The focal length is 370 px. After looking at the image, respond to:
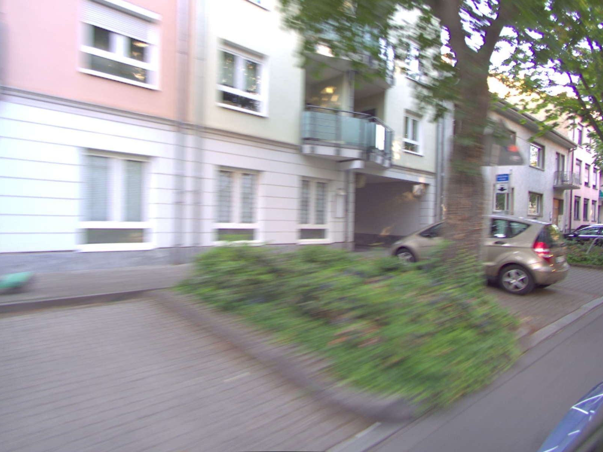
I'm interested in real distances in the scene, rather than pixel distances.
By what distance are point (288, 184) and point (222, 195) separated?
6.84 feet

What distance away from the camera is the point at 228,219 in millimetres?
9747

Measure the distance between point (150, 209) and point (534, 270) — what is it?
26.8 ft

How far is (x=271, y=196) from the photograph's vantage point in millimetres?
10395

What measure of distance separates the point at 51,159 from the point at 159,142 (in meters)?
2.15

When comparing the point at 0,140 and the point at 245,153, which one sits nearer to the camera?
the point at 0,140

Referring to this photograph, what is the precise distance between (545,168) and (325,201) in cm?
2133

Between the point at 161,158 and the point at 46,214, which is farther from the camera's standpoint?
the point at 161,158

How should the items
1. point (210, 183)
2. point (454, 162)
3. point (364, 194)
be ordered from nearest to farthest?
point (454, 162) → point (210, 183) → point (364, 194)

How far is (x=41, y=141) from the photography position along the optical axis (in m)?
6.67

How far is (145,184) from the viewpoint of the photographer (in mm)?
8243

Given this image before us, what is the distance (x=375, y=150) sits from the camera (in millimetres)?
12071

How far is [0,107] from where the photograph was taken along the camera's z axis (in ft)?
20.5

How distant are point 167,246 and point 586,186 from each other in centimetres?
3734

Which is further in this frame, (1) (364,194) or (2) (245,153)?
(1) (364,194)

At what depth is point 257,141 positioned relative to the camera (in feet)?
32.7

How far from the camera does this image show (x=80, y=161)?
23.4ft

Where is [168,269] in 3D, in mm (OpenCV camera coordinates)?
(-2694, 856, 7449)

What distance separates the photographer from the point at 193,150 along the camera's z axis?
28.7 ft

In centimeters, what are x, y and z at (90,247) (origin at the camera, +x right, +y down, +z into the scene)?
(-431, 42, 744)

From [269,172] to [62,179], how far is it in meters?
5.02

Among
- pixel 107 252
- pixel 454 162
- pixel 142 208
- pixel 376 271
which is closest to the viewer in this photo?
pixel 454 162

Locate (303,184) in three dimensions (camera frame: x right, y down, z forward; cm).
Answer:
(5, -124, 1149)
